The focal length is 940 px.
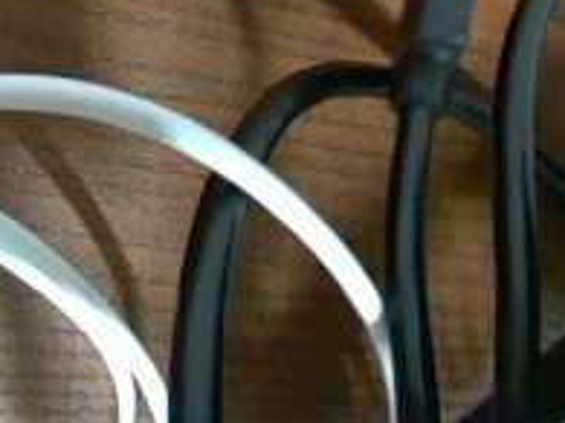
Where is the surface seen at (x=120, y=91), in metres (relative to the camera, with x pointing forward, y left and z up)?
(0.121, 0.021, 0.015)

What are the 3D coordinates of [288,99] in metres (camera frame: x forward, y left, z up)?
(0.133, 0.000, 0.015)

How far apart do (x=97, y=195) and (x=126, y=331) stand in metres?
0.020

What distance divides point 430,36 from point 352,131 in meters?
0.019

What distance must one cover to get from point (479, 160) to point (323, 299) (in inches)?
1.40

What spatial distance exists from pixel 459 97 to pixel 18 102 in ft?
0.232

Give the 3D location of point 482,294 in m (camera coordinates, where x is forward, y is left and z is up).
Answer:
(0.170, -0.035, -0.015)

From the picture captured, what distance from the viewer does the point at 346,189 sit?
0.495ft

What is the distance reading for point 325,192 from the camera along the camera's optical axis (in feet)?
0.489

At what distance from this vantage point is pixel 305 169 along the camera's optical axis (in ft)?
0.479

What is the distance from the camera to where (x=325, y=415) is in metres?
0.162

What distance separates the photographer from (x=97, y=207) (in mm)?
131

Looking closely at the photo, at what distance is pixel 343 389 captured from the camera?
0.162m

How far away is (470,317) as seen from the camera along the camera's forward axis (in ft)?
0.557

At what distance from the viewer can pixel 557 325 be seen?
0.597ft

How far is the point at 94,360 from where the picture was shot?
137 mm
